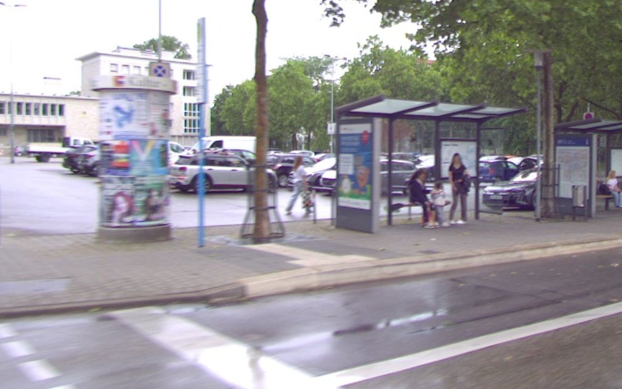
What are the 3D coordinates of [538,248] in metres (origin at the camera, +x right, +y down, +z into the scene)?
(3.91, 0.91, 10.17)

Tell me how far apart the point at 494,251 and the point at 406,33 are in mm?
10826

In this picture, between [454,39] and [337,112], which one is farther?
[454,39]

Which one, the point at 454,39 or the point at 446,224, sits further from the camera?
the point at 454,39

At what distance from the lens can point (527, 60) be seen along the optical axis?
1870 cm

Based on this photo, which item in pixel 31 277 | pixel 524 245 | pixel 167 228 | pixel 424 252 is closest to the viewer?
pixel 31 277

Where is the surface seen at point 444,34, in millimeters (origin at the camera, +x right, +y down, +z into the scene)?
(3502, -4013, 15570)

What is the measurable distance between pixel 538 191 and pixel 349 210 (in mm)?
5425

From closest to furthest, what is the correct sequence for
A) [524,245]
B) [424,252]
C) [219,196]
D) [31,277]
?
[31,277]
[424,252]
[524,245]
[219,196]

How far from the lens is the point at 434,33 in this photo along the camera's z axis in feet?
55.8

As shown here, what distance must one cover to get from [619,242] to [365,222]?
5098 mm

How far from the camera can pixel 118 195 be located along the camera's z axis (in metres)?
11.3

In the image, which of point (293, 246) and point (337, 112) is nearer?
point (293, 246)

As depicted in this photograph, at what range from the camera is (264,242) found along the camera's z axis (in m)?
11.4

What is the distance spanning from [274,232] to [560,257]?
17.8ft

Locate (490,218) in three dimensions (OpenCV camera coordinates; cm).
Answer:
(468, 62, 1559)

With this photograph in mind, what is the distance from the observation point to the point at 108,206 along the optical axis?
1149cm

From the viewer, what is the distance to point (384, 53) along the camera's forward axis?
2846 inches

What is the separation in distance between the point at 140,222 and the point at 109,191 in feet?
2.48

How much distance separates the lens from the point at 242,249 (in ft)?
32.3

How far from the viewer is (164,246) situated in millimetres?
10522

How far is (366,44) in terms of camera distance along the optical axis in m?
73.4

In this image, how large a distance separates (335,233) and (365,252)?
290cm
